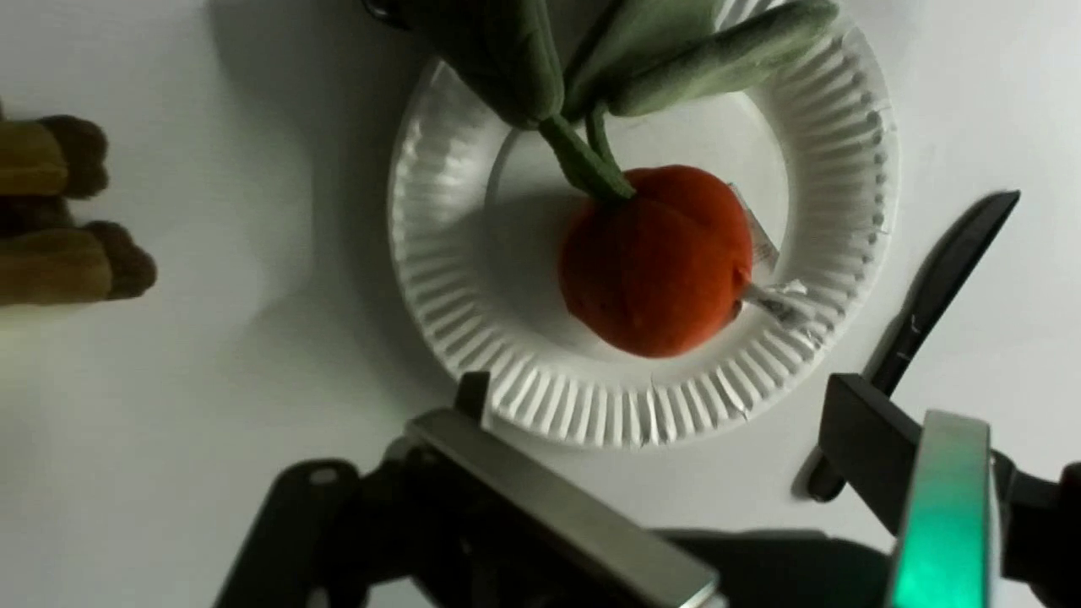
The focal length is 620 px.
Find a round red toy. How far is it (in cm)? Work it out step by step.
Position in the image: (659, 261)
Endpoints: (599, 336), (725, 183)
Apparent size = √((725 - 599)² + (336 - 183)²) = 198 px
True size ≈ 7.4 cm
Distance from the camera = focal length × true size / apparent size = 620 × 7.4 / 198 = 23.2 cm
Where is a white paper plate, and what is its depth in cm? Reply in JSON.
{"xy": [607, 414], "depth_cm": 30.8}
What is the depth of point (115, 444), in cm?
29.6
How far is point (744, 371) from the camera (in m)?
0.311
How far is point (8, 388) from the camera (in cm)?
28.2
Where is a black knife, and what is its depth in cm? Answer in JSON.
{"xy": [938, 287], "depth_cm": 30.9}
